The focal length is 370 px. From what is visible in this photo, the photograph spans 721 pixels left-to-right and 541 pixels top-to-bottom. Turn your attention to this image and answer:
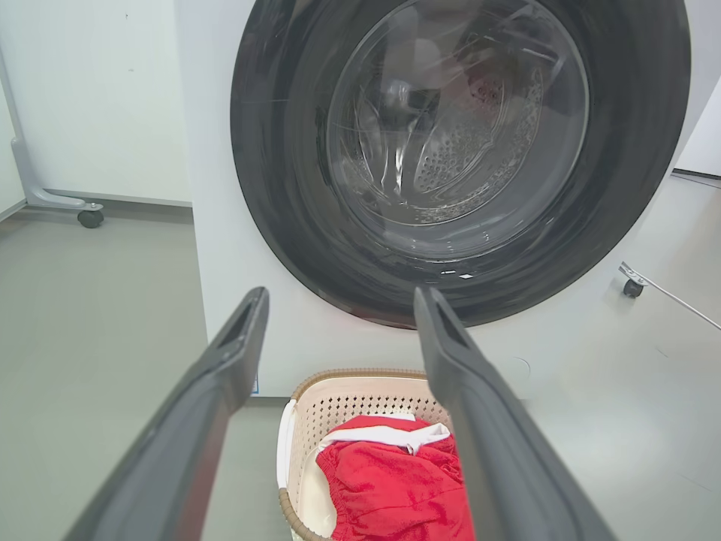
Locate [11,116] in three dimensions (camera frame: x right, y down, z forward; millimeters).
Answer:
(-957, -428, 939)

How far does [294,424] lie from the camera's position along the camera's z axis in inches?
17.32

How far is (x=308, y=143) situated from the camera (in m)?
0.378

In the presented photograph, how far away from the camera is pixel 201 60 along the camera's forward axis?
0.333 meters

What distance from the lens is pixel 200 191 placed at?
0.398 metres

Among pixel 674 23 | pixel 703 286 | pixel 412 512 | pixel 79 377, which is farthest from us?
pixel 703 286

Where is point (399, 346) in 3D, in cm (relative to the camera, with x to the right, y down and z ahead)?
(5.9, 11.4, 55.6)

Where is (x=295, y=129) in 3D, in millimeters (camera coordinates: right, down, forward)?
(-64, -139, 366)

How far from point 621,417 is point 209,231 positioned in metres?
0.805

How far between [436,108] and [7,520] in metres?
0.703

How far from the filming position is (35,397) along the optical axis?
0.534 m

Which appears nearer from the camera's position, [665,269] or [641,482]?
[641,482]

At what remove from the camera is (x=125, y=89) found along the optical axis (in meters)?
0.952

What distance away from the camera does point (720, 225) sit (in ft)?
5.745

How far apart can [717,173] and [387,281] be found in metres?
2.827

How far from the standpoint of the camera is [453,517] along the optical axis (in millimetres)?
422

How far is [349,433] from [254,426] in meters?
0.167

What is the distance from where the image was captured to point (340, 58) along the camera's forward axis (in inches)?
13.55

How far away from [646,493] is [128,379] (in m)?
0.870

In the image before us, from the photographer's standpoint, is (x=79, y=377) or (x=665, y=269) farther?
(x=665, y=269)

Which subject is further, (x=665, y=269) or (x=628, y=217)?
(x=665, y=269)

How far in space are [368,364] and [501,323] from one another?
0.685ft

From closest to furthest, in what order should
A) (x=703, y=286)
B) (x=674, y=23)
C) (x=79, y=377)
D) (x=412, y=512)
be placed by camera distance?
1. (x=674, y=23)
2. (x=412, y=512)
3. (x=79, y=377)
4. (x=703, y=286)
